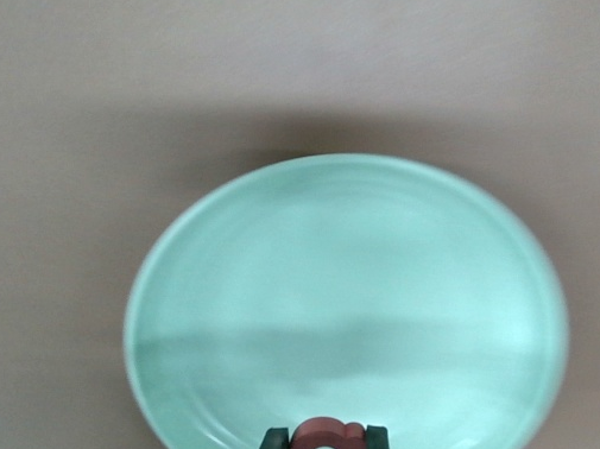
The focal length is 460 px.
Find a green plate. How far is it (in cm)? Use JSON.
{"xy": [348, 286], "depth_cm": 21.9}
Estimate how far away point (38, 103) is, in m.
0.18
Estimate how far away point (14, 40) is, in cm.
17.4
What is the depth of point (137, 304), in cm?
19.5
